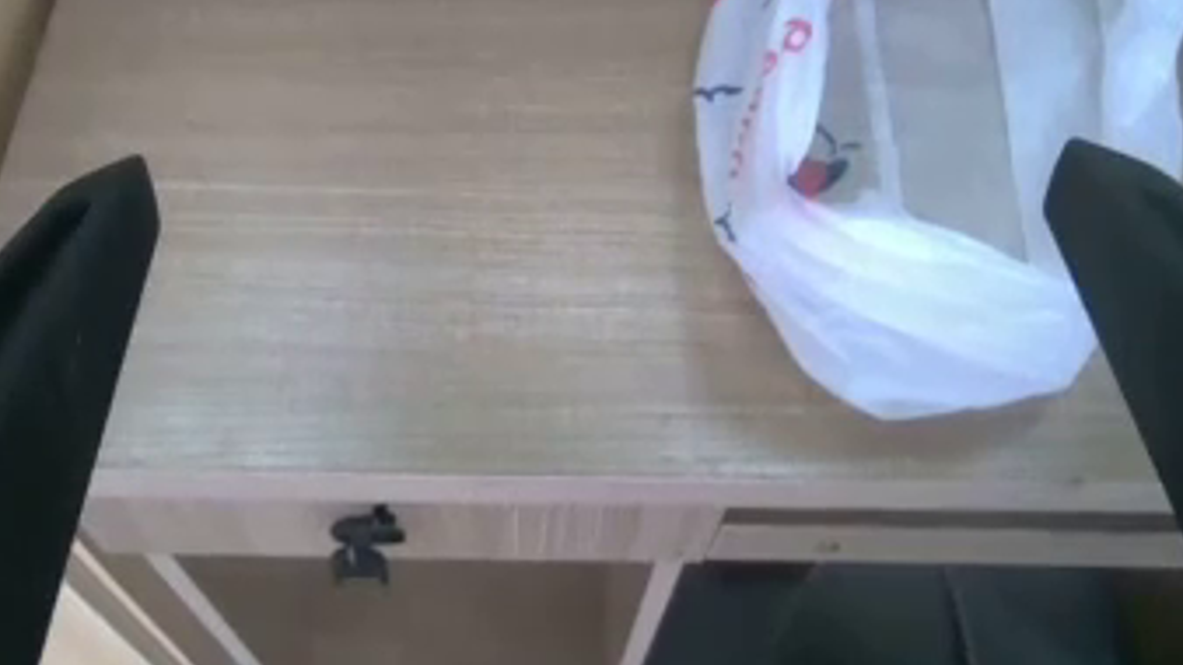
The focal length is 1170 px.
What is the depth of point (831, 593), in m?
1.108
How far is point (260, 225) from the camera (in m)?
0.493
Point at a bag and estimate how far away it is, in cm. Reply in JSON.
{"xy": [946, 43], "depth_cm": 54.7}
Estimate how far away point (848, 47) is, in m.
0.547
